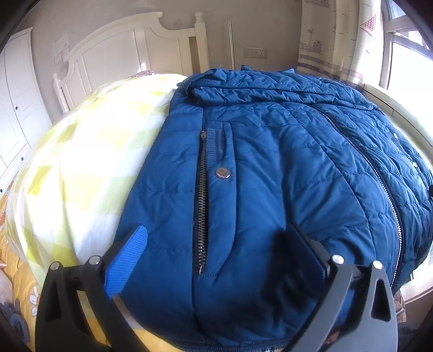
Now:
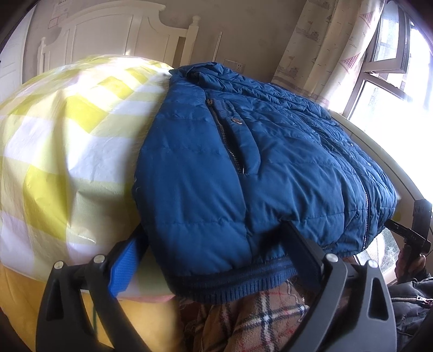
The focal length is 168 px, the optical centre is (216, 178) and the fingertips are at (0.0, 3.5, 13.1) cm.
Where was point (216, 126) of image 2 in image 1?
[194, 189]
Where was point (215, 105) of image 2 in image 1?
[206, 142]
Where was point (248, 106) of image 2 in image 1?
[254, 124]
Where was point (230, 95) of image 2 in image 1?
[233, 113]
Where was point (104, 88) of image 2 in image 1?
[101, 142]
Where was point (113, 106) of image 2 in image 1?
[109, 164]
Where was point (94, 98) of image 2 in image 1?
[91, 162]
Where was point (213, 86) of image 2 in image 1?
[213, 103]
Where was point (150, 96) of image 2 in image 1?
[147, 137]
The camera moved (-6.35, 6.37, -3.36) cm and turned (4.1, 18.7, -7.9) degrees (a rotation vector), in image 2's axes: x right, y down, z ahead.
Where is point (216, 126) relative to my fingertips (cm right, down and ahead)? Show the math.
In image 1: (194, 189)
Lens distortion: small
With the camera's turn undone = (194, 189) rotated by (-4.1, -18.7, 7.9) degrees = (131, 195)
Shift in x = 131 - 216 = -85 px
Pixels from centre = 131 - 216 = -85 px
Depth = (focal length * move right - pixels from centre * move ahead) / shift = (168 * (-6.35) - (-85) * (-3.36)) / (-85) = (-1066.8 - 285.6) / (-85) = -1352.4 / (-85) = 15.9 cm
Right of the camera = (x - centre x) * depth / focal length = (216 - 216) * 15.9 / 168 = 0.0 cm
Down from the camera = (y - centre y) * depth / focal length = (126 - 178) * 15.9 / 168 = -4.9 cm
From the fingertips = (right, down, depth) - fingertips = (0.0, -4.9, 15.9) - (0.0, 3.5, 13.1) = (0.0, -8.4, 2.8) cm
Between the fingers? no
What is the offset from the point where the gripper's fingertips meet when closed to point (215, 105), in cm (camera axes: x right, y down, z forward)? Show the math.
In image 1: (206, 142)
Lens distortion: small
With the camera's turn undone = (206, 142) rotated by (-4.1, -18.7, 7.9) degrees = (153, 147)
Shift in x = 153 - 215 = -62 px
Pixels from centre = 153 - 216 = -63 px
Depth = (focal length * move right - pixels from centre * move ahead) / shift = (168 * (-6.35) - (-63) * (-3.36)) / (-62) = (-1066.8 - 211.68) / (-62) = -1278.48 / (-62) = 20.6 cm
Right of the camera: about -0.2 cm
Down from the camera: about -9.5 cm
From the fingertips = (right, down, depth) - fingertips = (-0.2, -9.5, 20.6) - (0.0, 3.5, 13.1) = (-0.2, -13.0, 7.5) cm
Between the fingers? no
